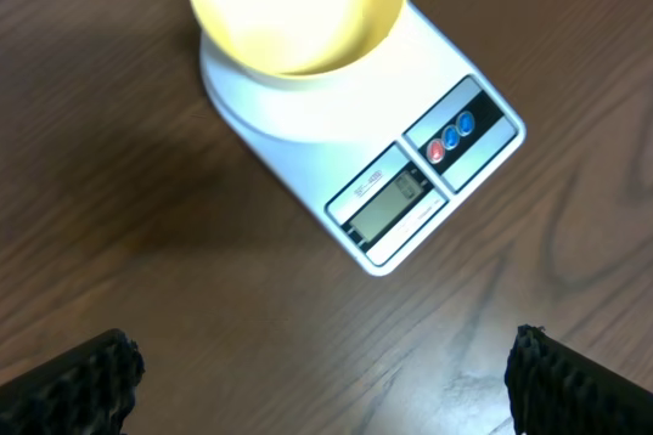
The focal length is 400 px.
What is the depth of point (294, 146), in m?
0.262
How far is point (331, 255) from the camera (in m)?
0.276
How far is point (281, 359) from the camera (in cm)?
26.5
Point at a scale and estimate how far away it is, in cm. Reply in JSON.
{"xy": [381, 141], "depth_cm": 26.5}
